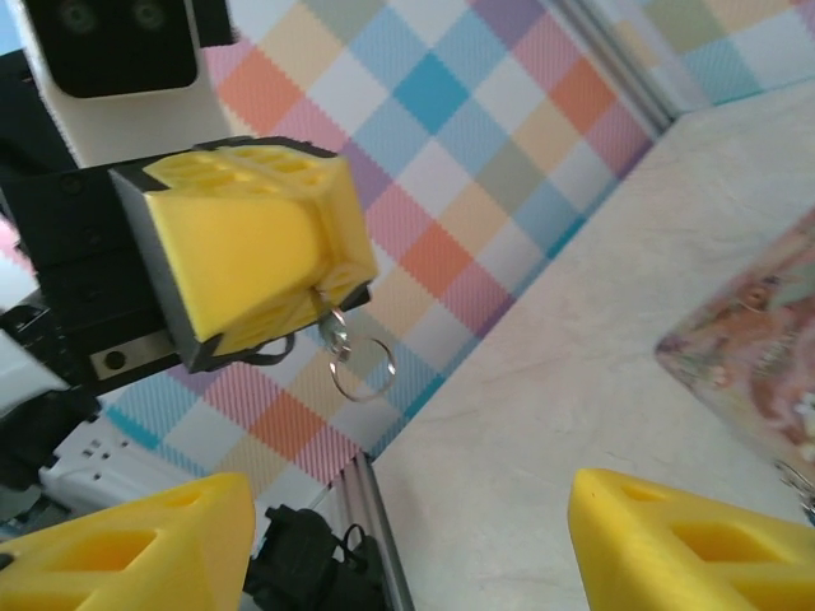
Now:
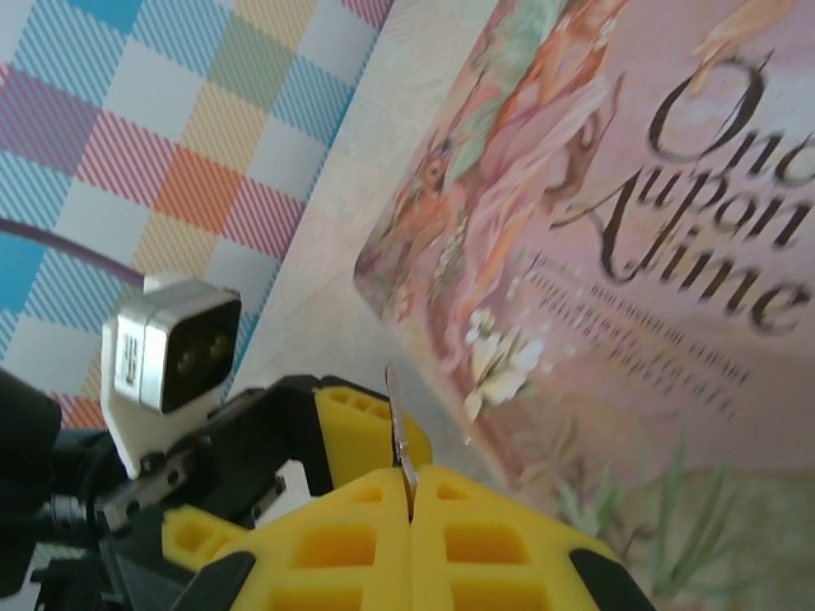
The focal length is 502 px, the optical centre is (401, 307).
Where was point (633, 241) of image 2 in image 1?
out of view
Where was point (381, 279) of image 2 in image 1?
[691, 359]
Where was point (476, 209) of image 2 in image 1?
[809, 327]
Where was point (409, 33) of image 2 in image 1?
[660, 187]
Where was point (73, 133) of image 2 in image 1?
[368, 192]
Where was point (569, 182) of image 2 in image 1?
out of view
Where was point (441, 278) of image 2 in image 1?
[766, 367]
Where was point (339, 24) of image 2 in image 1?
[586, 164]
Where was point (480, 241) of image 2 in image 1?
[814, 349]
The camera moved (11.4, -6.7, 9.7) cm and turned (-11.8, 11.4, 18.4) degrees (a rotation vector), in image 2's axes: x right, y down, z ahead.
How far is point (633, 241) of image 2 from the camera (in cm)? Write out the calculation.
Same point in image 1: out of view, so can't triangulate
Depth by eye ≈ 12.8 cm
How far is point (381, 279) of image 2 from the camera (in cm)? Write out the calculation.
Same point in image 1: (691, 359)
Lens distortion: small
With the camera's turn undone = (691, 359) rotated by (11.8, -11.4, -18.4) degrees = (560, 184)
Shift in x = 560 - 381 = 179 px
Pixels from centre = 560 - 401 = 159 px
Depth = (focal length · move right - pixels from centre · move ahead) / shift = (502 · 11.4 - 159 · 9.7) / 179 = (5722.8 - 1542.3) / 179 = 4180.5 / 179 = 23.4 cm
